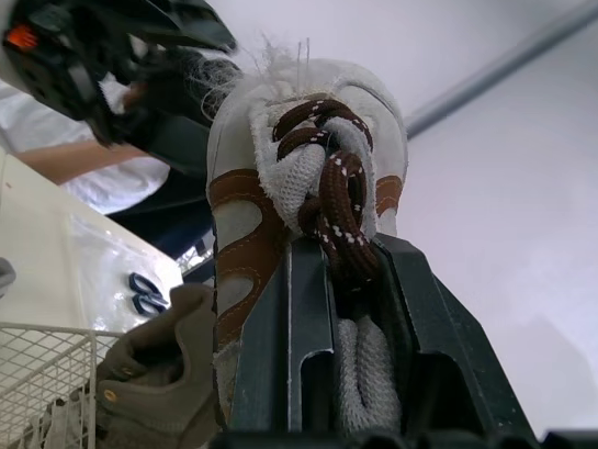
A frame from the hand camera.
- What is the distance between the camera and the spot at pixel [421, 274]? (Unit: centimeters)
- Approx. 7.3 cm
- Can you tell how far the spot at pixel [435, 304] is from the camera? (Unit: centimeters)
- Approx. 6.8 cm
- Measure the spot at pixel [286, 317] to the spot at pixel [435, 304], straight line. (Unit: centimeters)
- Approx. 2.4 cm
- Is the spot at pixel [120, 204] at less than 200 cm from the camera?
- Yes
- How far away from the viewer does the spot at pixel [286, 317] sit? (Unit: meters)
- Approx. 0.066 m
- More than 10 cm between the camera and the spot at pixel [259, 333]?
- No
